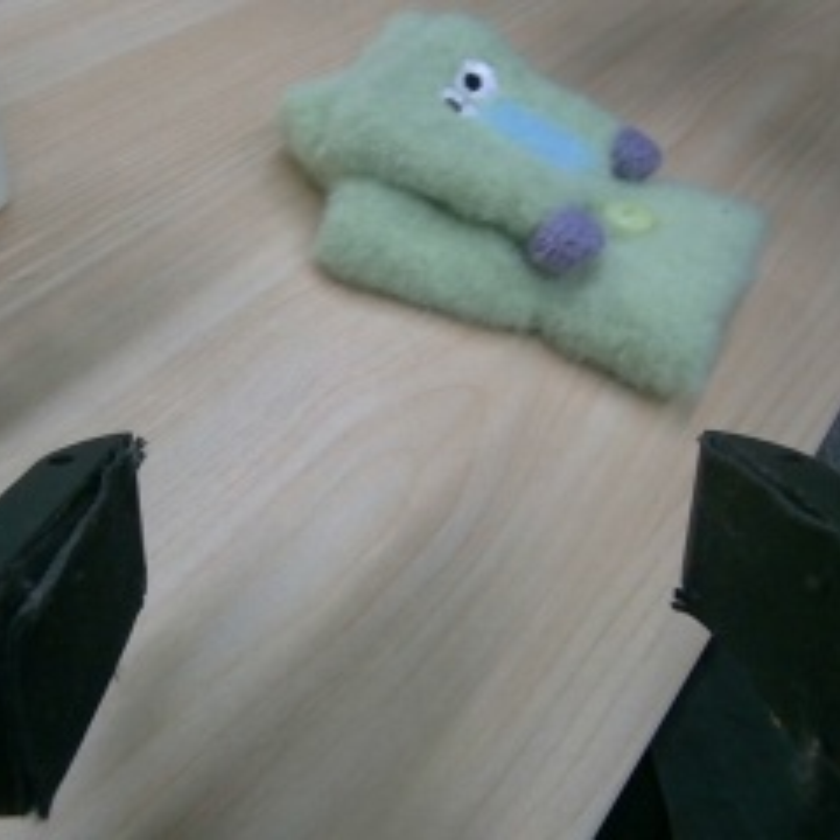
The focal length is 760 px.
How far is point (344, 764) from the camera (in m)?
0.116
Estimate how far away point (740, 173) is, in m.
0.214
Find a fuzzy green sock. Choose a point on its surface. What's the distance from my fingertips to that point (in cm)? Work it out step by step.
Where the fingertips would meet: at (422, 470), depth ≈ 11.4 cm
Fuzzy green sock: at (502, 218), depth ≈ 15.9 cm
Forward = object depth − fingertip depth = 15.9 − 11.4 = 4.5 cm
Right of the fingertips ≈ 2.1 cm
Down from the fingertips ≈ -5.0 cm
Total distance = √(forward² + right² + down²) = √(4.5² + 2.1² + (-5.0)²) = 7.0 cm
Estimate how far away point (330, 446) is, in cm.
14.5
